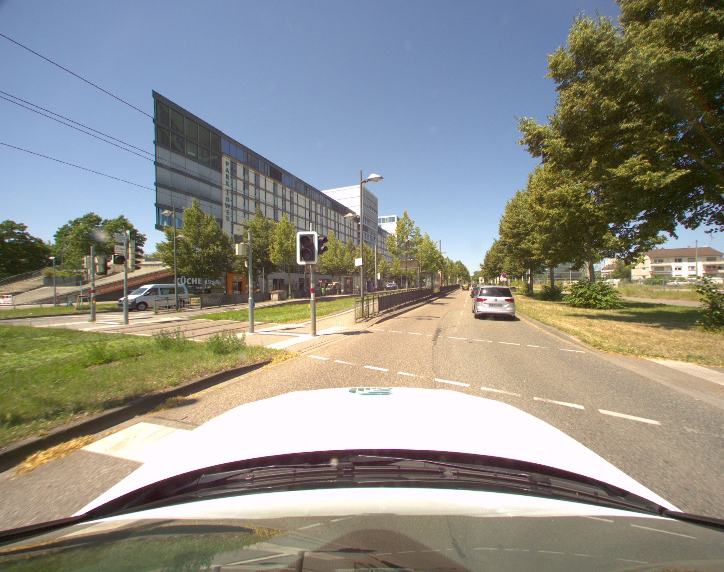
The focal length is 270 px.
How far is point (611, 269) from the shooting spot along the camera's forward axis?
142 ft

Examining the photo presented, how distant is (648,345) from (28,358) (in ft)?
48.5

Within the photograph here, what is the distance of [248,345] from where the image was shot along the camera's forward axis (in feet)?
19.8

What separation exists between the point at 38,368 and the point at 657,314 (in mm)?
22270

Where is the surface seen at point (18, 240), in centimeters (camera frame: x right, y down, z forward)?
(-5625, -696, 4365)

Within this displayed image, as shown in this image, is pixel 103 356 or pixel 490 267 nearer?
pixel 103 356

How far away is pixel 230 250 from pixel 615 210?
114 ft

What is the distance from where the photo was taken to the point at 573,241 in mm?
19806

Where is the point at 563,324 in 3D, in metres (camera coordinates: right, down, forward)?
(7.35, 1.47, 10.12)

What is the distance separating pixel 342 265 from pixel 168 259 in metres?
19.2

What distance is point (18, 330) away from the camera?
391 inches

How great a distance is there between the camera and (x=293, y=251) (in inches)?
994

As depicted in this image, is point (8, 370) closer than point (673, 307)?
Yes

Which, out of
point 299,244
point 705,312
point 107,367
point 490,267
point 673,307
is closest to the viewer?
point 107,367

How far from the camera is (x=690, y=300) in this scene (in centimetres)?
866

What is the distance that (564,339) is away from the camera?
8.13 meters

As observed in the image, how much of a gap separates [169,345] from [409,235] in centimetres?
1748

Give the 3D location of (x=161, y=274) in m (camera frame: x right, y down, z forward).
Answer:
(-29.63, -1.46, 39.01)

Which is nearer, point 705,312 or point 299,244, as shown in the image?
point 705,312

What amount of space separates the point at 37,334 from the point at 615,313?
24.0m

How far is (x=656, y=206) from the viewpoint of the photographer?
981 cm

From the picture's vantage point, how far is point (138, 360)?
5556 mm

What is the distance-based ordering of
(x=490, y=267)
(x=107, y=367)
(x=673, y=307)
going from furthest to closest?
(x=490, y=267)
(x=673, y=307)
(x=107, y=367)
